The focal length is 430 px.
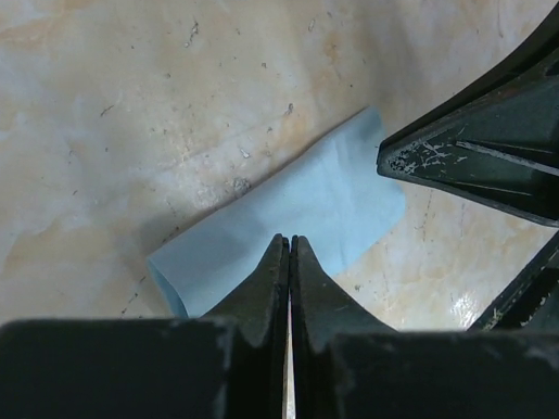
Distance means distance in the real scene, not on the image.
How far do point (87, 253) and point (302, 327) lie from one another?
10.4cm

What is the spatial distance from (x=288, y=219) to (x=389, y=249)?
0.080m

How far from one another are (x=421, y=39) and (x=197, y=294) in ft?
0.635

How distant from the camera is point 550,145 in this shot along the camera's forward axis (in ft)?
0.546

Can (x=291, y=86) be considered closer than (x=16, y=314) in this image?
No

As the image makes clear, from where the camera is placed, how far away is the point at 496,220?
0.306m

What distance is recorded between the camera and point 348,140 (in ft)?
0.689

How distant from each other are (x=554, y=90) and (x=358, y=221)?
104mm

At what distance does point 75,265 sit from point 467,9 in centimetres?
27.0

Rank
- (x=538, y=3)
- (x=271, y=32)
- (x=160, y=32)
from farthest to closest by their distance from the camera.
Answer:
(x=538, y=3)
(x=271, y=32)
(x=160, y=32)

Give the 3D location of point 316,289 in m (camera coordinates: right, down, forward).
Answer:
(0.008, 0.018, 0.097)

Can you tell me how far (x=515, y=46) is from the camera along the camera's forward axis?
302mm

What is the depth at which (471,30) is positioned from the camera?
27.0cm

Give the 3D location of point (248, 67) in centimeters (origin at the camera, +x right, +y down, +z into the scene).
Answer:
(-1.3, -6.1, 18.0)

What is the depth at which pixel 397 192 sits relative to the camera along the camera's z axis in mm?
238

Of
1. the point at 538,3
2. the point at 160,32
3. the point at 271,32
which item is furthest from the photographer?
the point at 538,3

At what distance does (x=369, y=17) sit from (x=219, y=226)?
0.138 m

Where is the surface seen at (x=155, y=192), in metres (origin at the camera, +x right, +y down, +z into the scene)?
(-0.047, -0.006, 0.162)

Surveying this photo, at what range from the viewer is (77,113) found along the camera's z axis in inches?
5.69

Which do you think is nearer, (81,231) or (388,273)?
(81,231)

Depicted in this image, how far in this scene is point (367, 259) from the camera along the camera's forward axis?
23.1 cm

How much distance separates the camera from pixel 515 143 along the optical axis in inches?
6.70

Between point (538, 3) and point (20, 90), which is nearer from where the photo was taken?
point (20, 90)
